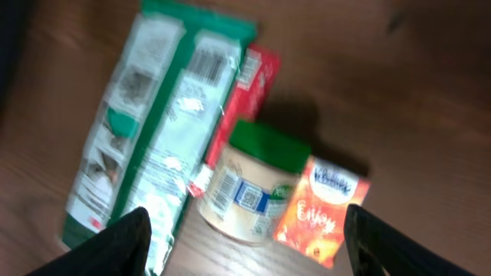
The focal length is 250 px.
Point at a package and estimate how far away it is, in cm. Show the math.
Position in the image: (331, 188)
Opposite edges: (302, 252), (342, 168)
Apparent size = sqrt((342 - 302)^2 + (252 - 168)^2) = 93 px
Actual size: about 7.3 cm
Distance from the camera = focal length * actual size / apparent size = 250 * 7.3 / 93 = 19.6 cm
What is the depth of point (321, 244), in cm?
19.1
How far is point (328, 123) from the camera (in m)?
0.225
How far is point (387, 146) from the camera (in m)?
0.211
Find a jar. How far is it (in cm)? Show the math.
Position in the image: (242, 204)
Opposite edges: (228, 236), (275, 131)
Apparent size = sqrt((275 - 228)^2 + (236 - 131)^2) = 115 px
Actual size: about 8.3 cm
Distance from the camera = focal length * actual size / apparent size = 250 * 8.3 / 115 = 18.0 cm
